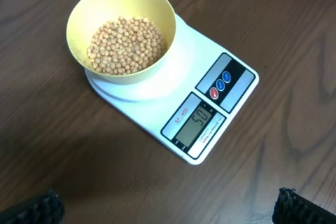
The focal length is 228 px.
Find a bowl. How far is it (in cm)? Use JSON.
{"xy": [122, 39], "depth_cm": 28.0}
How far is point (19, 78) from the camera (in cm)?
31.4
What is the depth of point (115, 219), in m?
0.261
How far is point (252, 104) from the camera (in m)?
0.305
